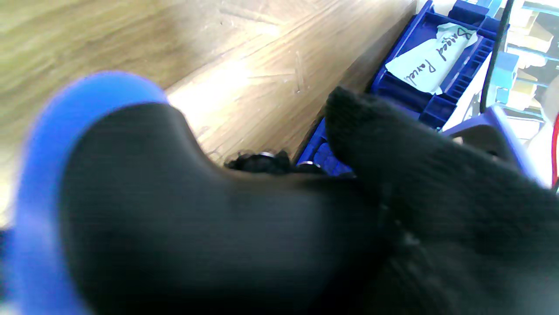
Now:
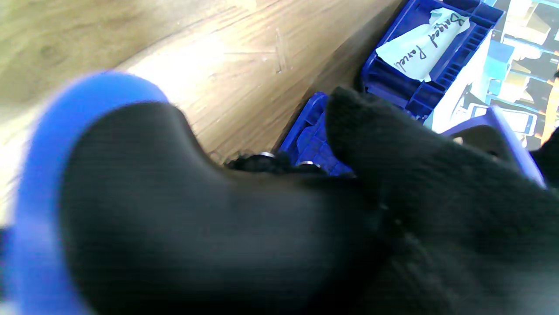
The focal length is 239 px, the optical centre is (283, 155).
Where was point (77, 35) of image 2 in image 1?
[126, 69]
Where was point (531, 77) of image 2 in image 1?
[538, 84]
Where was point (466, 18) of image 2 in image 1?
[473, 32]
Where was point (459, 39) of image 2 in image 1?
[467, 52]
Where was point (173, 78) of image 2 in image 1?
[204, 104]
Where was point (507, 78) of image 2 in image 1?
[514, 87]
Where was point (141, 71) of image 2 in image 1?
[176, 99]
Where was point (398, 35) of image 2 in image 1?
[406, 50]
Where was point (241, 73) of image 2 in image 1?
[264, 95]
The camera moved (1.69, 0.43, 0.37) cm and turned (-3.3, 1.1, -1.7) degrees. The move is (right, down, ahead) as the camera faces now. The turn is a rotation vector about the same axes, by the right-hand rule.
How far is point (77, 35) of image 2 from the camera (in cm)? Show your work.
Match in image 1: (126, 69)
Lens distortion: small
Corrected for the turn = (126, 69) rotated by (3.3, -1.1, 1.7) degrees = (118, 47)
Disparity in x = 118 − 77 = 41 px
Pixels from centre = 118 − 283 = -165 px
Depth = (focal length × move right − pixels from centre × move ahead) ÷ disparity = (239 × 1.69 − (-165) × 0.37) ÷ 41 = (403.91 − (-61.05)) ÷ 41 = 464.96 ÷ 41 = 11.3 cm
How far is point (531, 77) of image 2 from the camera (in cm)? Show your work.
Match in image 1: (538, 84)
Lens distortion: too large to triangulate
Depth ≈ 66.7 cm
